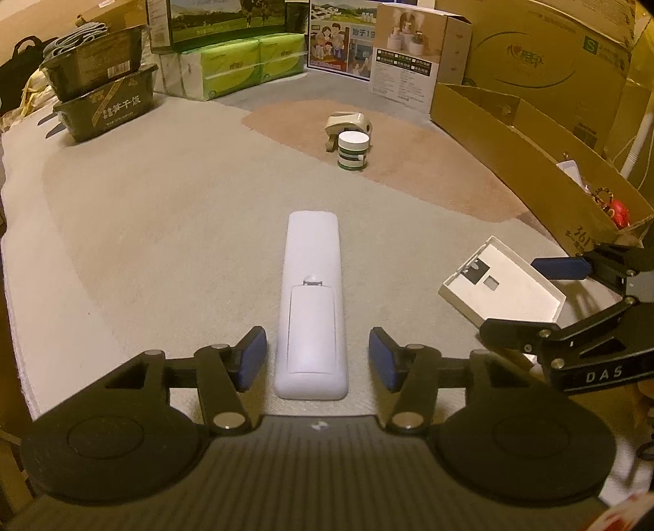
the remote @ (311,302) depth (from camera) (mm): 168
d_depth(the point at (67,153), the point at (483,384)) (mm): 280
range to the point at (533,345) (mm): 134
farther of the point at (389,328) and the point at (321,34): point at (321,34)
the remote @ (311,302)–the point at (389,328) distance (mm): 54
